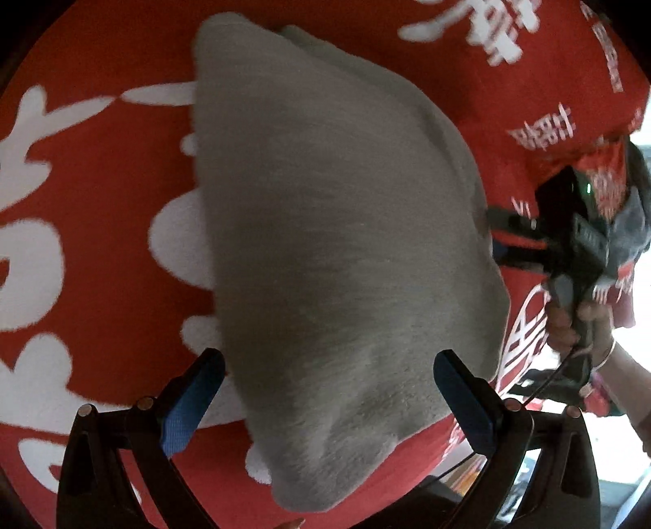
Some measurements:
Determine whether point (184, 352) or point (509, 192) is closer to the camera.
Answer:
Point (184, 352).
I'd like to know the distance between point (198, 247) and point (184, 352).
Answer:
2.1 inches.
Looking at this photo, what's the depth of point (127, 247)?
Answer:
3.8 inches.
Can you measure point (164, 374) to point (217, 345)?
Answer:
1.3 inches.
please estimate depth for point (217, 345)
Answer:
4.5 inches.
